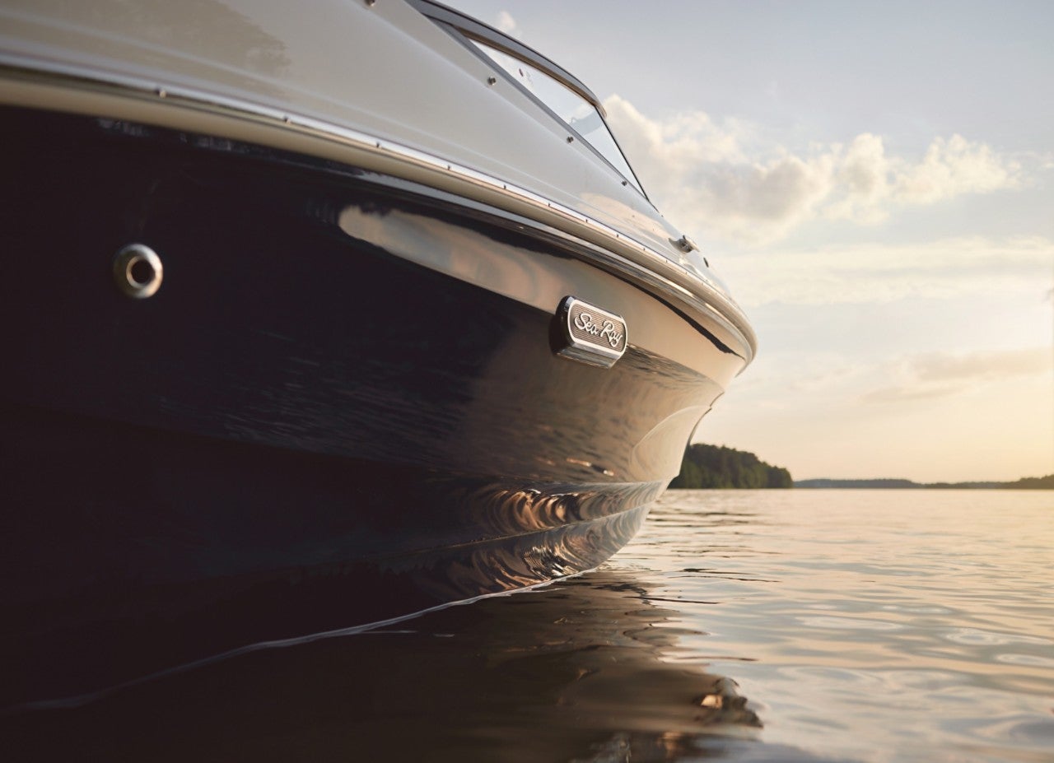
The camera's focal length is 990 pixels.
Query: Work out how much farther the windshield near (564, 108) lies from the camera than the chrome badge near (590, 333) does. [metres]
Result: 0.63
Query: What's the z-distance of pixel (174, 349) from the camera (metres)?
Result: 1.67
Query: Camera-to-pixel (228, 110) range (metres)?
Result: 1.65
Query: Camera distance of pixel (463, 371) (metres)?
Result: 1.96
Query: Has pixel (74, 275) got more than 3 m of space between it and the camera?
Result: no
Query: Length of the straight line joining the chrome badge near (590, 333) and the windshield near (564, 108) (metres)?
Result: 0.92
